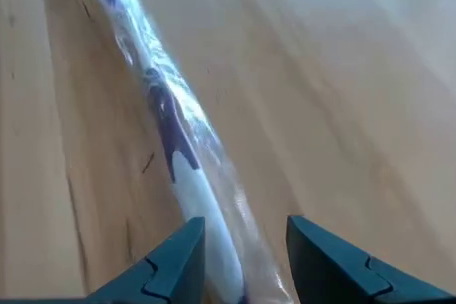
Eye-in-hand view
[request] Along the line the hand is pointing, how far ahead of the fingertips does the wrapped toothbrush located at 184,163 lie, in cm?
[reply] 3.2
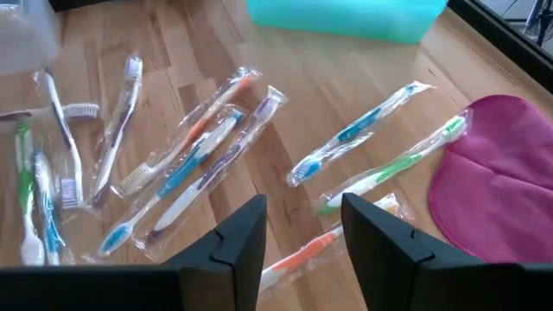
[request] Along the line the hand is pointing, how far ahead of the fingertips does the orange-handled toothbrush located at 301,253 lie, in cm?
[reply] 9.6
